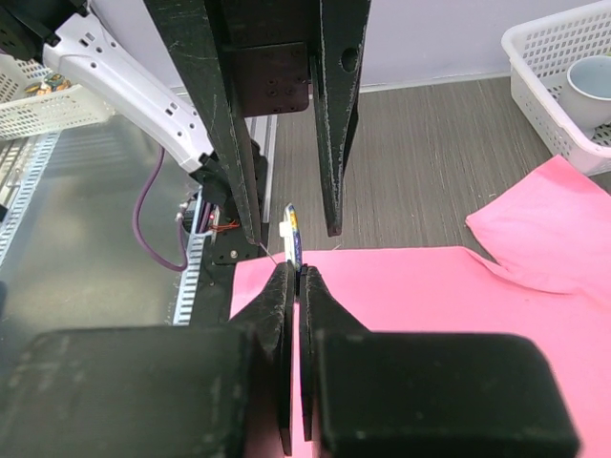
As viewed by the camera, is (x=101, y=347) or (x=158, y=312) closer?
(x=101, y=347)

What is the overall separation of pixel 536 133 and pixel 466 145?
0.11 metres

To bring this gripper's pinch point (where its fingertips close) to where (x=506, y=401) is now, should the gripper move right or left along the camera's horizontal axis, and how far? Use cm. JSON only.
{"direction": "right", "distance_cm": 2.0}

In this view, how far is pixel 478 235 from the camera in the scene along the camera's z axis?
51.0cm

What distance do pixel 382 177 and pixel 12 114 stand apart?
712 mm

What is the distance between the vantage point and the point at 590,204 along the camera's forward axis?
19.84 inches

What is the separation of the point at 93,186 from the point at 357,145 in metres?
0.49

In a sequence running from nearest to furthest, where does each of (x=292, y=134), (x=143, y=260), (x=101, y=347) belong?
1. (x=101, y=347)
2. (x=143, y=260)
3. (x=292, y=134)

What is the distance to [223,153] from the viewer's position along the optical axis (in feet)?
0.54

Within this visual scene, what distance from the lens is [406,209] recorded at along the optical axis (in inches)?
21.79

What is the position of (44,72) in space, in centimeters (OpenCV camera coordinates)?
(-60.2, -35.7, 84.8)

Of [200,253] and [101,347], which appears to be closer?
[101,347]

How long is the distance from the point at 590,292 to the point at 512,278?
9.2cm

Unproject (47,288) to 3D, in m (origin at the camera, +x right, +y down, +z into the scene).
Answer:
(-0.416, 0.096, 0.593)

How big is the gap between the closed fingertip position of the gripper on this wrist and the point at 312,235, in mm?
408

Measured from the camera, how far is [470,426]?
3.0 centimetres

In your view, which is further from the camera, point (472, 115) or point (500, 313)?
point (472, 115)

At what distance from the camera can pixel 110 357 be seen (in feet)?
0.11

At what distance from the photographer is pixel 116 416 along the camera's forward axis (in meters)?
0.03

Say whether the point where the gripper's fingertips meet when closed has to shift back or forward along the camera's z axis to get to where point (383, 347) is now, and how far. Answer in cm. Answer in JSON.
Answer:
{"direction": "back", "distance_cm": 11.5}

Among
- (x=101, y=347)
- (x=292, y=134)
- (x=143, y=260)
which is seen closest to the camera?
(x=101, y=347)

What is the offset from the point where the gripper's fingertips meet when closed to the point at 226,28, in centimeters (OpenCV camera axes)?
(-3.2, -10.4, 1.0)

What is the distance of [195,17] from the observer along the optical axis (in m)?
0.14

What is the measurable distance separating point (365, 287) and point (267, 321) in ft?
1.41

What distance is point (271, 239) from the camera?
1.858 ft

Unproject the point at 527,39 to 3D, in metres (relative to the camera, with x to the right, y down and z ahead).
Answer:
(0.337, -0.289, 0.565)
